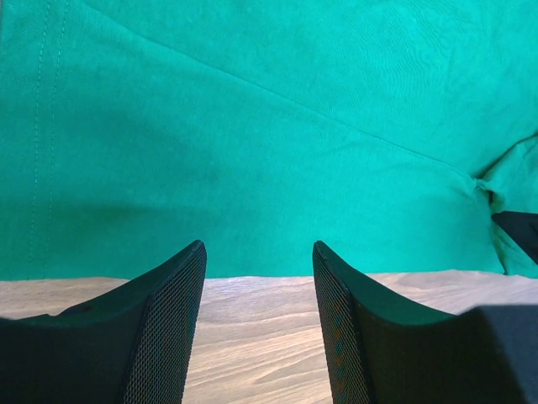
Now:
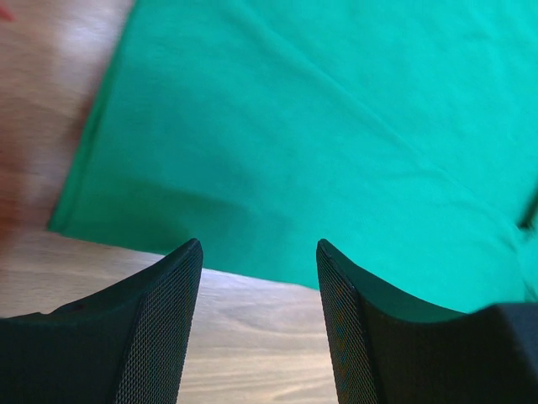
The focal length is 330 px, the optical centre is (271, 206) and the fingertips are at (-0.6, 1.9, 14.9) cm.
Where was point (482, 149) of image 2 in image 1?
[414, 108]
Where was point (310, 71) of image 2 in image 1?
[206, 72]
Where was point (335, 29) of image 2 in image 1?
[223, 24]
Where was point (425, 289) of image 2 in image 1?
[384, 253]
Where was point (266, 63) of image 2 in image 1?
[154, 74]
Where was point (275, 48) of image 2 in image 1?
[161, 58]
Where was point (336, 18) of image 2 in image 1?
[221, 13]
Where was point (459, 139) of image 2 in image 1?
[386, 103]
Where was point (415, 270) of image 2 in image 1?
[369, 238]
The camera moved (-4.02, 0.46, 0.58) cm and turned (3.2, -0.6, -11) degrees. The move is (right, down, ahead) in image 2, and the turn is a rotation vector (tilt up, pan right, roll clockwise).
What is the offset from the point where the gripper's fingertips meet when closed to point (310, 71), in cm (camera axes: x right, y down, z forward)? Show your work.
In image 1: (206, 72)
Lens distortion: small
With the camera's turn undone = (206, 72) rotated by (-3.2, 0.6, 11) degrees = (235, 84)
Shift in x = 235 - 310 = -75 px
Pixels from centre = 235 - 271 = -36 px
Depth = (focal length × move right - pixels from centre × move ahead) / shift = (330 × (-4.02) - (-36) × 0.58) / (-75) = (-1326.6 - (-20.88)) / (-75) = -1305.72 / (-75) = 17.4 cm
Right of the camera = (x - centre x) × depth / focal length = (310 - 271) × 17.4 / 330 = 2.1 cm
Down from the camera = (y - centre y) × depth / focal length = (71 - 206) × 17.4 / 330 = -7.1 cm
From the fingertips = (right, down, depth) - fingertips = (2.1, -7.1, 17.4) - (-0.6, 1.9, 14.9) = (2.7, -9.0, 2.5) cm
Between the fingers? no
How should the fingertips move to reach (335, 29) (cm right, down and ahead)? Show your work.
In image 1: (223, 24)
Lens distortion: small
With the camera's turn undone = (223, 24) rotated by (-3.2, 0.6, 11) degrees = (261, 42)
Shift in x = 261 - 335 = -74 px
Pixels from centre = 261 - 271 = -10 px
Depth = (focal length × move right - pixels from centre × move ahead) / shift = (330 × (-4.02) - (-10) × 0.58) / (-74) = (-1326.6 - (-5.8)) / (-74) = -1320.8 / (-74) = 17.8 cm
Right of the camera = (x - centre x) × depth / focal length = (335 - 271) × 17.8 / 330 = 3.5 cm
Down from the camera = (y - centre y) × depth / focal length = (29 - 206) × 17.8 / 330 = -9.5 cm
From the fingertips = (right, down, depth) - fingertips = (3.5, -9.5, 17.8) - (-0.6, 1.9, 14.9) = (4.1, -11.4, 2.9) cm
Between the fingers? no
